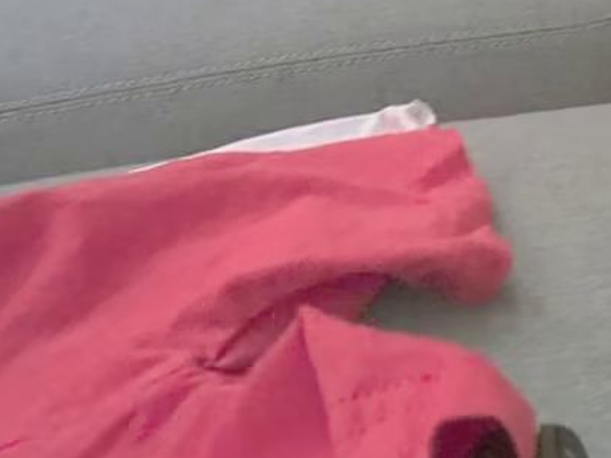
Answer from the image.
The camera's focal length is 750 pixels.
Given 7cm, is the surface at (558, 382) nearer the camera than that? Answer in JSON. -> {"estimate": false}
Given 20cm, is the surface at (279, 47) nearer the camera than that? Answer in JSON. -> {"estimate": false}
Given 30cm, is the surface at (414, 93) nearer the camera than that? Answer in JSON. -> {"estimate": false}
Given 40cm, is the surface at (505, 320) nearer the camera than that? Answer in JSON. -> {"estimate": true}
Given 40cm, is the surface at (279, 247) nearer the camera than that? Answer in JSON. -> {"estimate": true}
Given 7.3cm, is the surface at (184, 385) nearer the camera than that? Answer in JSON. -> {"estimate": false}
